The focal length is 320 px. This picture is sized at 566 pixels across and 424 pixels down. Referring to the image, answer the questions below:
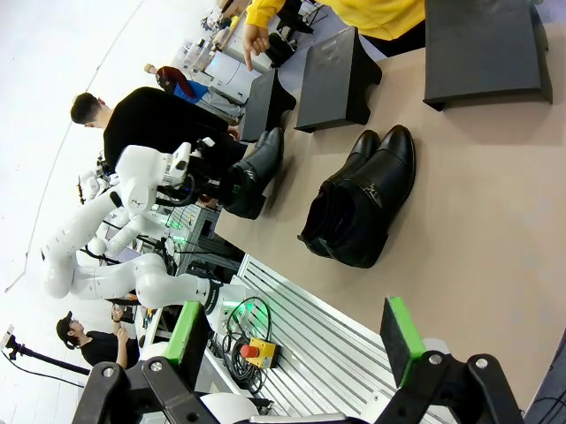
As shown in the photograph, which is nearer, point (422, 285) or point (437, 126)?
point (422, 285)

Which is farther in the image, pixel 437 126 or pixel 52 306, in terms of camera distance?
pixel 52 306

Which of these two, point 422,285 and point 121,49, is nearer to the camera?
point 422,285

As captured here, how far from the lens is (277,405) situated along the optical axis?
79.5 cm

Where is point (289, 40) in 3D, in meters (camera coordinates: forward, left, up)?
(3.778, -0.078, 2.348)

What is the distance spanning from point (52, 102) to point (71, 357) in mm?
3646

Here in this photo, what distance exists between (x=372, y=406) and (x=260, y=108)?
0.95 metres

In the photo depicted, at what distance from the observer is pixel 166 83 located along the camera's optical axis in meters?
4.10

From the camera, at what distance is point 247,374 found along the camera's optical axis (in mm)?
939

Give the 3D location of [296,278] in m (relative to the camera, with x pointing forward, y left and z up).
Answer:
(0.706, -0.029, -0.135)

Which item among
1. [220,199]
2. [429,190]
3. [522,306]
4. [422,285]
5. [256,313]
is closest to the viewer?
[522,306]

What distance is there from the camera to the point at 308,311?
849 millimetres

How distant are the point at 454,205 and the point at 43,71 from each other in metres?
5.43

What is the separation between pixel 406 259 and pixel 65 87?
523.2 centimetres

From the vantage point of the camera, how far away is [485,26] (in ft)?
1.18

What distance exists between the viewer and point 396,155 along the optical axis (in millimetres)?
525

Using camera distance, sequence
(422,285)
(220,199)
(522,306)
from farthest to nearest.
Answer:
(220,199)
(422,285)
(522,306)

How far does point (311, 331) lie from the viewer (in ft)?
2.64

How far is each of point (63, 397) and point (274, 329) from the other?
317.1 centimetres

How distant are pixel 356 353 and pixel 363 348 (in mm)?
20

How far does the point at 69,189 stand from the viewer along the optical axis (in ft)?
13.94

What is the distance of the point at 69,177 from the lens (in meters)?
4.20

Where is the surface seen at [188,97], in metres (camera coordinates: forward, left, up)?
(4.326, 1.388, 1.767)
